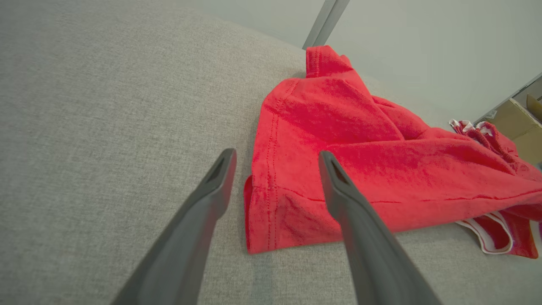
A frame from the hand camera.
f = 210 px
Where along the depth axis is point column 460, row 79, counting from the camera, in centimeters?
79.0
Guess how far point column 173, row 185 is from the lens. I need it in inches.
5.3
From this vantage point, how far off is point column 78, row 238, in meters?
0.102
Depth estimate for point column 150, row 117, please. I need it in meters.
0.155
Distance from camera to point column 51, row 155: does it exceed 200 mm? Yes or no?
No
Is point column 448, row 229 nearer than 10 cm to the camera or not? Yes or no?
No
